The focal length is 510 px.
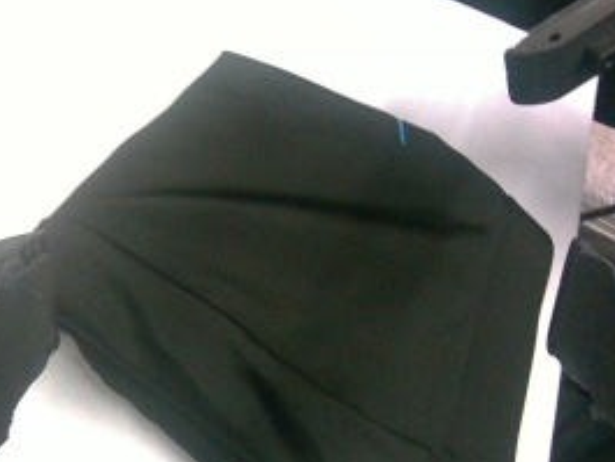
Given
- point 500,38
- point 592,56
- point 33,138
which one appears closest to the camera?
point 592,56

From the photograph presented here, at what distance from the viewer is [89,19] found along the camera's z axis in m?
0.302

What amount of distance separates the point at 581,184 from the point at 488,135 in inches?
2.43

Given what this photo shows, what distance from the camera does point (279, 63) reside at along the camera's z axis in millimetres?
320

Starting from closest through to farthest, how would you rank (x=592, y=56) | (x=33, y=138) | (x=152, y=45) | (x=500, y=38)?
(x=592, y=56) < (x=33, y=138) < (x=152, y=45) < (x=500, y=38)

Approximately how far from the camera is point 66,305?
186 millimetres

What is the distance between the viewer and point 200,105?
0.902 ft

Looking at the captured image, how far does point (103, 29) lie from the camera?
11.84 inches

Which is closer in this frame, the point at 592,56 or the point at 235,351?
the point at 592,56

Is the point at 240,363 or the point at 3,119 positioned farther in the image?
the point at 3,119

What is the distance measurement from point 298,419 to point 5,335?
127mm

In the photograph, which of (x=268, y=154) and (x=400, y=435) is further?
(x=268, y=154)

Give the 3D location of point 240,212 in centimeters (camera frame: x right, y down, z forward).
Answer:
(-3.2, -0.9, 23.6)

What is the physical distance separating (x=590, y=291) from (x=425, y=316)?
14.2cm

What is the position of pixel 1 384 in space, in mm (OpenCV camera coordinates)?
(-45, 23, 70)

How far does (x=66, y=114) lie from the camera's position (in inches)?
10.08

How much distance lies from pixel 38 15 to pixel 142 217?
175 mm

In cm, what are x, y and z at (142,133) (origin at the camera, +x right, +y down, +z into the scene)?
(-8.5, -5.0, 25.3)

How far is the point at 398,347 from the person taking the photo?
0.693ft

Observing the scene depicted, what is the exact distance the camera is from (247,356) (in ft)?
0.609

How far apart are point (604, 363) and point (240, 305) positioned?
0.137 m

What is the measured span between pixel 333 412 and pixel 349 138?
152mm

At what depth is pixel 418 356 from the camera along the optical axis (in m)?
0.212
